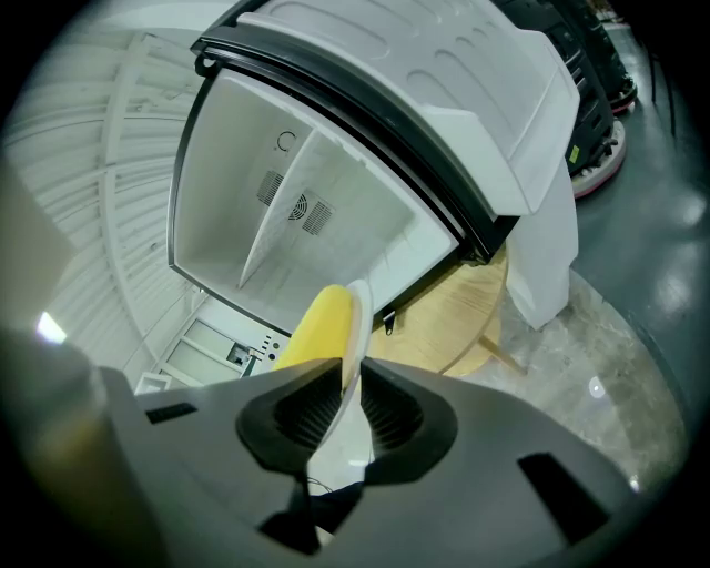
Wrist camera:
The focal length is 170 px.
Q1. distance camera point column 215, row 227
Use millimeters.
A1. 342 mm

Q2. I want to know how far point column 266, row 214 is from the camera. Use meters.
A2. 0.245 m

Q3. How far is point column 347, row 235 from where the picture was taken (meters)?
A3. 0.445 m

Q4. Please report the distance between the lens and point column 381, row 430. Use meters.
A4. 0.085 m

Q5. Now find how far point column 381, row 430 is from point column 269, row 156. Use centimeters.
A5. 50.6 cm

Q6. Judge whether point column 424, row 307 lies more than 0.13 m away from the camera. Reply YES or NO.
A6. YES

